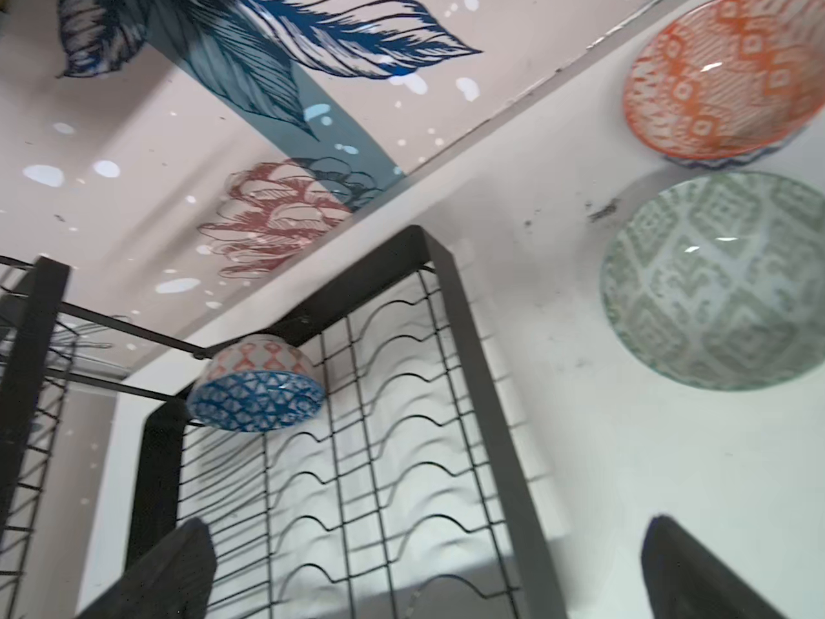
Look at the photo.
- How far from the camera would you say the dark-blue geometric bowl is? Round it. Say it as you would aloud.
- Thirty-nine centimetres
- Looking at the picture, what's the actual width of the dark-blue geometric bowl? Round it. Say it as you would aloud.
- Eleven centimetres
